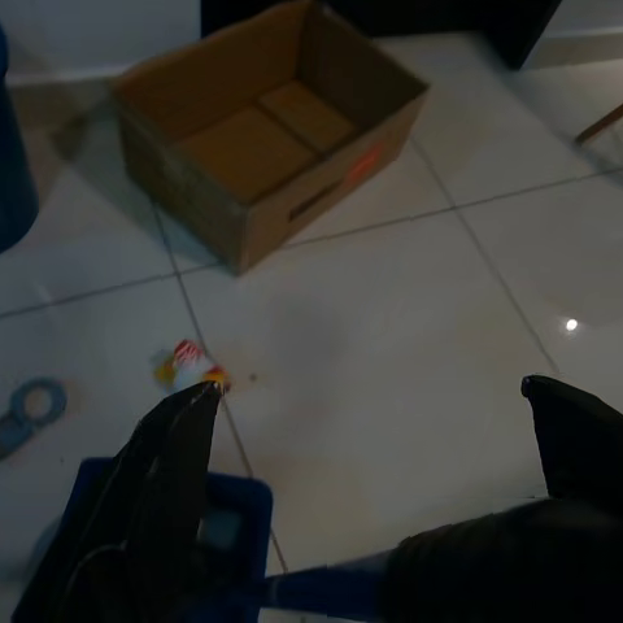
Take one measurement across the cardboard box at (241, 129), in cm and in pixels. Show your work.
Physical span ≈ 48.1 cm
Edges: (153, 196), (364, 38)
Span in pixels = √((364 - 153)² + (196 - 38)²) = 264 px
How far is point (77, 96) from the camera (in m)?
0.915
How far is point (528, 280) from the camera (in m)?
1.026
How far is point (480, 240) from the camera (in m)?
1.044
